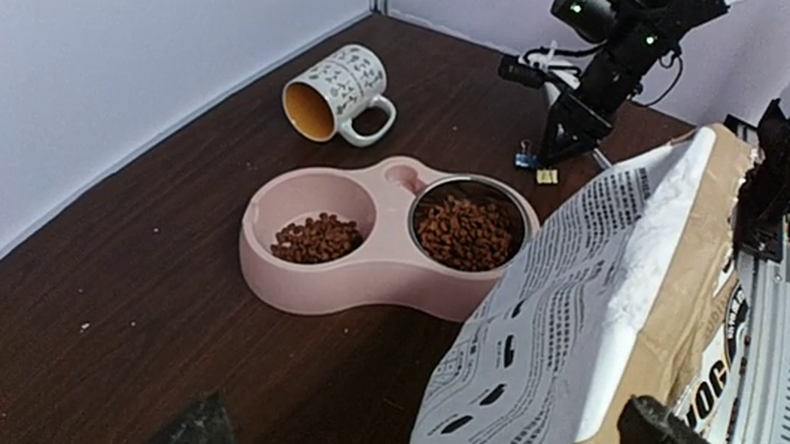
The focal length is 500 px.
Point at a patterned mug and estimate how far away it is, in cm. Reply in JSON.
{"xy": [324, 99], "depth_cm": 58.1}
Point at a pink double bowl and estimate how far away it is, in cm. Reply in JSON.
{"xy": [389, 270], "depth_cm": 44.1}
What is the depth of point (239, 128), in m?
0.654
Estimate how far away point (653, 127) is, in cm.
71.4
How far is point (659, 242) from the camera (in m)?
0.188
